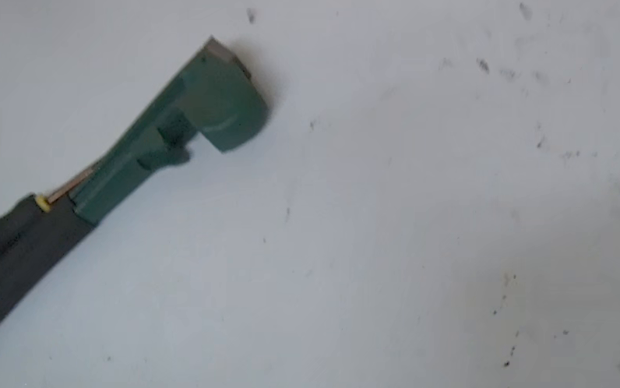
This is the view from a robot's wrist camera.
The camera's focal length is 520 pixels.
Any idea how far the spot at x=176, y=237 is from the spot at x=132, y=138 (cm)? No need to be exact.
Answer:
6 centimeters
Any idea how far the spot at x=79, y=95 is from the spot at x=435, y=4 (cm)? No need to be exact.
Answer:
24 centimeters
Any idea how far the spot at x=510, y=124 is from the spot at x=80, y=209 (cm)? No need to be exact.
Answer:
24 centimeters
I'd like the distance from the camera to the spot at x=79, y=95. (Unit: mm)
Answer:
398 millimeters
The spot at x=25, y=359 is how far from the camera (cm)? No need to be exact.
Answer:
31 centimeters
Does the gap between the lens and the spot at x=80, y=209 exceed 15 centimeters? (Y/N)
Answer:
Y
